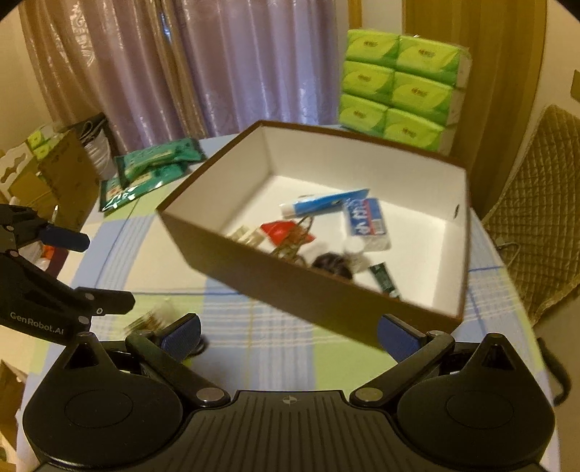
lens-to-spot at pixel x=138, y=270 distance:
15.5 in.
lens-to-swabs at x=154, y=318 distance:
12.3 in.
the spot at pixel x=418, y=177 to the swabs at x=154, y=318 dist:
16.3 in.
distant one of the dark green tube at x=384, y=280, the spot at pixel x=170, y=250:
The spot at pixel x=170, y=250.
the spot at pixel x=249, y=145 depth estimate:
16.5 in.
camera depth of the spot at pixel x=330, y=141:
15.2 in.
